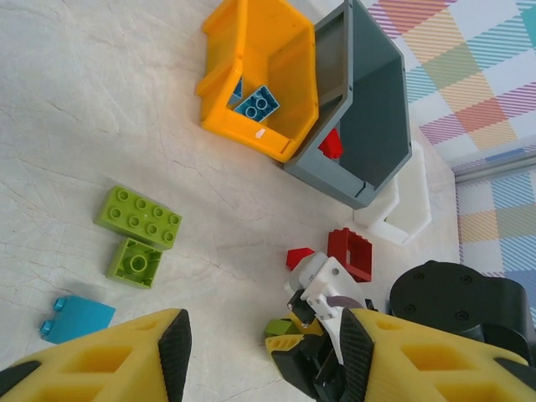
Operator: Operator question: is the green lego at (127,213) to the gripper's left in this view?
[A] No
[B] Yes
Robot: B
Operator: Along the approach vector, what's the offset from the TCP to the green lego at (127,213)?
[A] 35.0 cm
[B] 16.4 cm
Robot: B
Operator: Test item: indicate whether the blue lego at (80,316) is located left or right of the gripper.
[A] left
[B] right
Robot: A
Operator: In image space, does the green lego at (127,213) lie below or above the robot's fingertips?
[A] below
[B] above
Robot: B
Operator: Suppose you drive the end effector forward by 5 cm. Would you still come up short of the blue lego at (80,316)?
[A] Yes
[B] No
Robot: A
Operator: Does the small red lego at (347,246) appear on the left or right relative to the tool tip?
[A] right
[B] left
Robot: A
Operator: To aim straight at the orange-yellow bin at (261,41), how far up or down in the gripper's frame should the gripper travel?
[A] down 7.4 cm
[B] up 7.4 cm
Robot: B
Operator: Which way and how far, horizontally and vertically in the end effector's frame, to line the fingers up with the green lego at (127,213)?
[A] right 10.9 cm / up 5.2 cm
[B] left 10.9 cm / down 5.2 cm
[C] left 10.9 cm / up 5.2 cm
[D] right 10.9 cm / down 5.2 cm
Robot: B
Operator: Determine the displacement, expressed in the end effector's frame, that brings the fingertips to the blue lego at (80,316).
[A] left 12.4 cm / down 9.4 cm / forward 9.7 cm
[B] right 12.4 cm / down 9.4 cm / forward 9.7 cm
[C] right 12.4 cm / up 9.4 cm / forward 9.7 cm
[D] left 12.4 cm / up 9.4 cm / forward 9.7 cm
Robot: A
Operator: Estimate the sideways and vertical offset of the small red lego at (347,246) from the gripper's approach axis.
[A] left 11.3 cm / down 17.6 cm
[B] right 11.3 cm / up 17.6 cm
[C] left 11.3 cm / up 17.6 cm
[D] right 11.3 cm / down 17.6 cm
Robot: D
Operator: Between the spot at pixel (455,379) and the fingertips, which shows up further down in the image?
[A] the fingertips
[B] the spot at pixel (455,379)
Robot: B
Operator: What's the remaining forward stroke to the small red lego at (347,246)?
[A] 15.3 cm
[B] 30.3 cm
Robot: B
